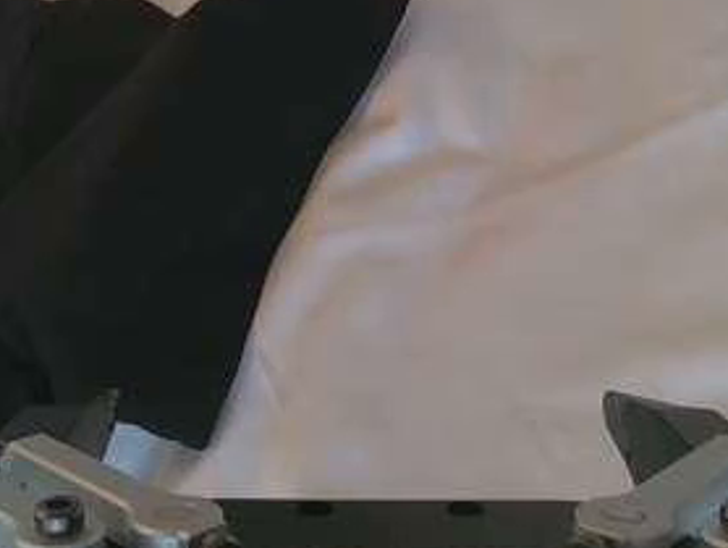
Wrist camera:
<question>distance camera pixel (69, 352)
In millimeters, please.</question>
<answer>Approximately 281 millimeters.</answer>
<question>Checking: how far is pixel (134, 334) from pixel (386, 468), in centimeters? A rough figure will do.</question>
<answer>Best guess: 8 centimeters.</answer>
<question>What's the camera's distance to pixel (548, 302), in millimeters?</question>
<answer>279 millimeters from the camera.</answer>
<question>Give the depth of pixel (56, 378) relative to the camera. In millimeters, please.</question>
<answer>About 277 millimeters from the camera.</answer>
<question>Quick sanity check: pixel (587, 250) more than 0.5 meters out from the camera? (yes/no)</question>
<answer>no</answer>
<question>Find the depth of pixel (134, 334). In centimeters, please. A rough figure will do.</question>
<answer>That's 29 centimeters.</answer>
